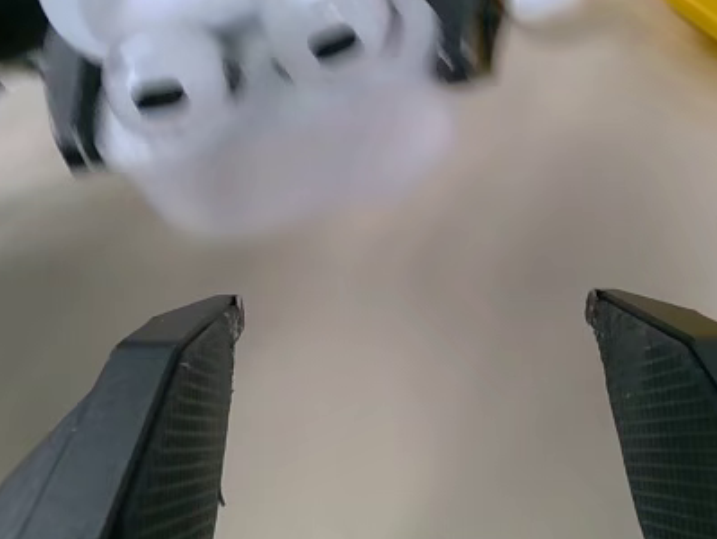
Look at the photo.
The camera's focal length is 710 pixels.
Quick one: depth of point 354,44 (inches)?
Roughly 4.4 inches.
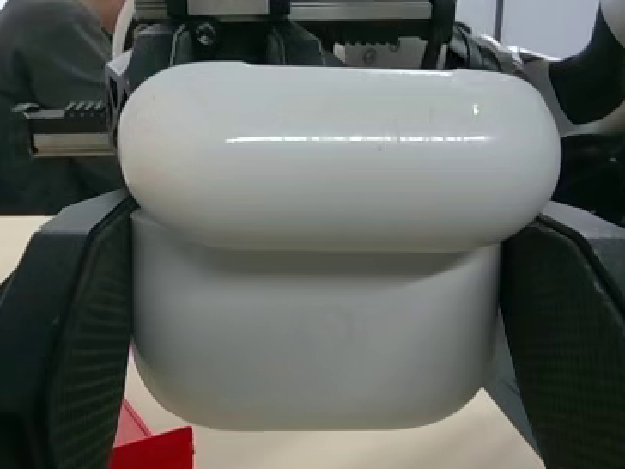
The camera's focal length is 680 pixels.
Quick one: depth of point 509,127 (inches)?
Roughly 3.2 inches.
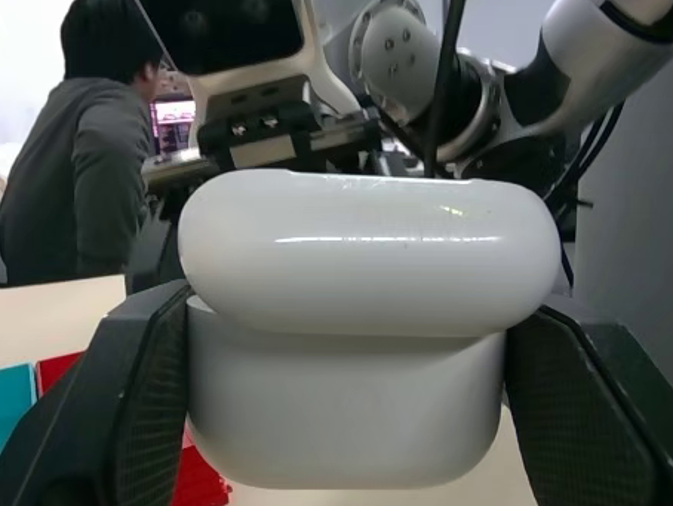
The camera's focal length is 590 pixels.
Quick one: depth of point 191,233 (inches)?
Roughly 3.1 inches.
